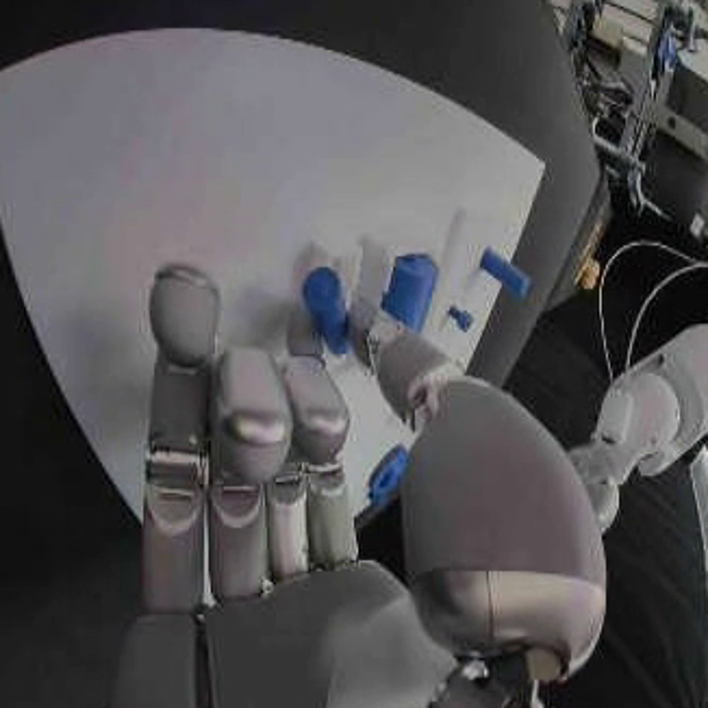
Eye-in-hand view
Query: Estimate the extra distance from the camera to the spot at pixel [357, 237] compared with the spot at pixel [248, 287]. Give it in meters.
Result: approximately 0.026 m
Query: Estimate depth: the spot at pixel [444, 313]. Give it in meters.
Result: approximately 0.240 m
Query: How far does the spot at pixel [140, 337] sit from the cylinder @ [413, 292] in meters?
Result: approximately 0.125 m
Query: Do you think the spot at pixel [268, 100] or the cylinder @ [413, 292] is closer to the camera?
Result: the spot at pixel [268, 100]
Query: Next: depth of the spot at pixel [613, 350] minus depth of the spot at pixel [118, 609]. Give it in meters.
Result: approximately 1.795 m
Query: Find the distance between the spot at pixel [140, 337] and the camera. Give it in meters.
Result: approximately 0.093 m
